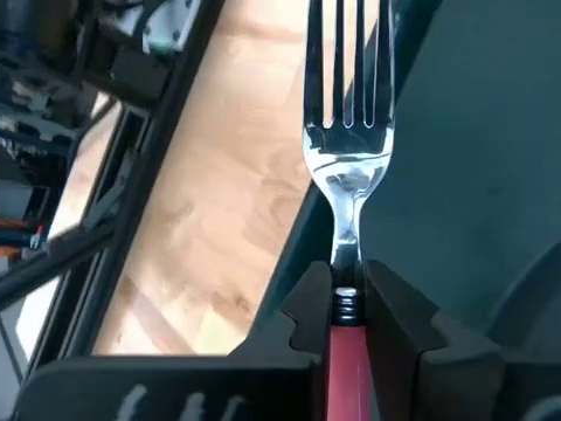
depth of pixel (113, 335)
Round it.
approx. 33 cm

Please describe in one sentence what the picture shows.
A fork with a red handle is seen between black gripper fingers, above a dark green surface and a light wooden surface, with black mechanical equipment at the left.

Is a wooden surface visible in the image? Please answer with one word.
Yes

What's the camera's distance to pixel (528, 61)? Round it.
approx. 16 cm

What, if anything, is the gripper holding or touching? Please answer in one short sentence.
The gripper is holding a metal fork with a red handle.

